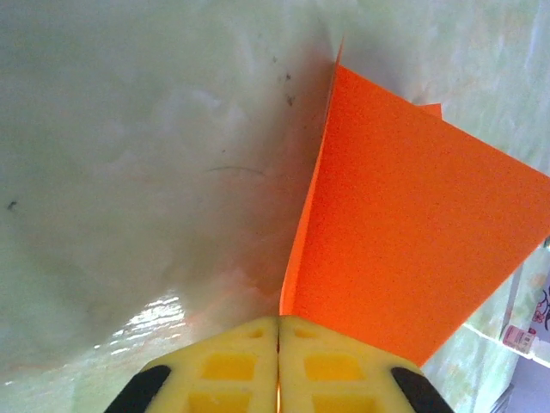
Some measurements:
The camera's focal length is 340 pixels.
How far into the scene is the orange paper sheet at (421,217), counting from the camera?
123 mm
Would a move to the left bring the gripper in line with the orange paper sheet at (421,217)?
no
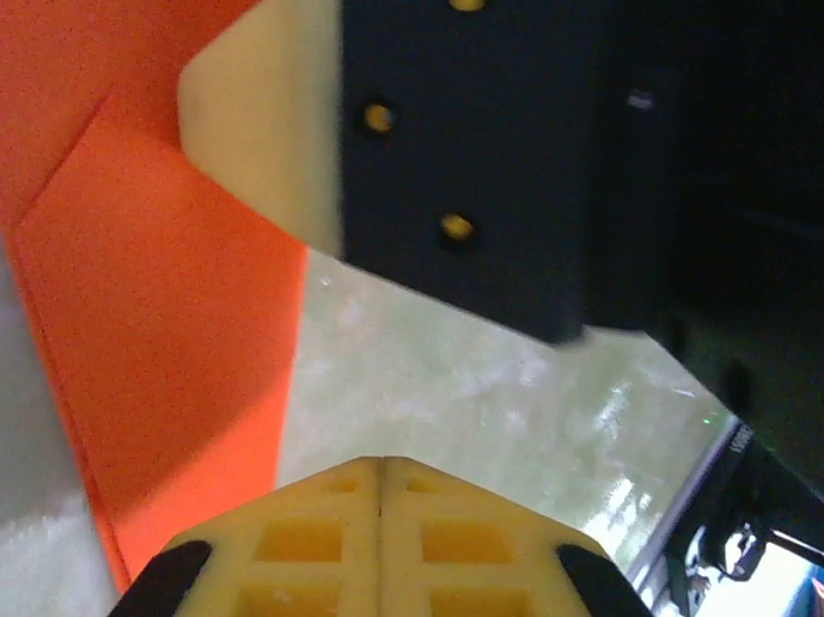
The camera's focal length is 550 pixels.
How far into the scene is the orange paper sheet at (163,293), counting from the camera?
98 mm
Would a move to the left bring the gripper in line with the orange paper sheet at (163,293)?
yes
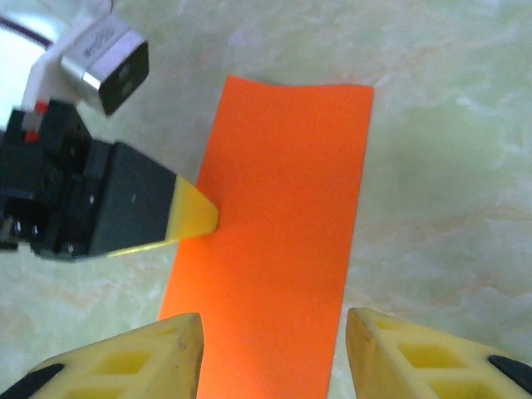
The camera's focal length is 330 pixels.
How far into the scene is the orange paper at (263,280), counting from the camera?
197 mm
